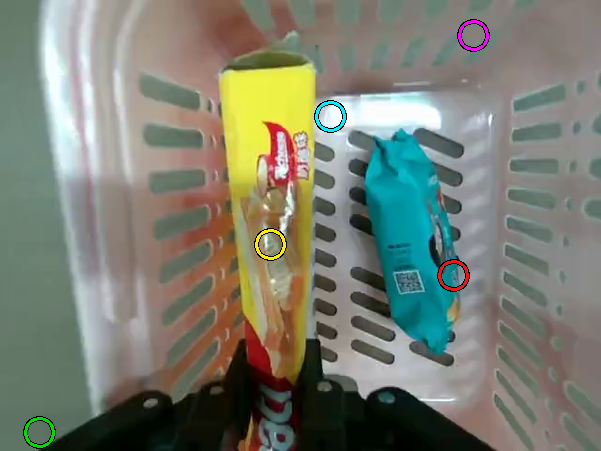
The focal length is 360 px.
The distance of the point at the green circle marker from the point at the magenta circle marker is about 17 in.
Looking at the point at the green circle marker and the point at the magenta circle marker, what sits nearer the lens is the point at the magenta circle marker.
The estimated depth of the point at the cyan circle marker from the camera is 9 in.
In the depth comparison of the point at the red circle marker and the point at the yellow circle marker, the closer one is the point at the yellow circle marker.
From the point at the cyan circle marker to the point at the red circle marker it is 5 in.
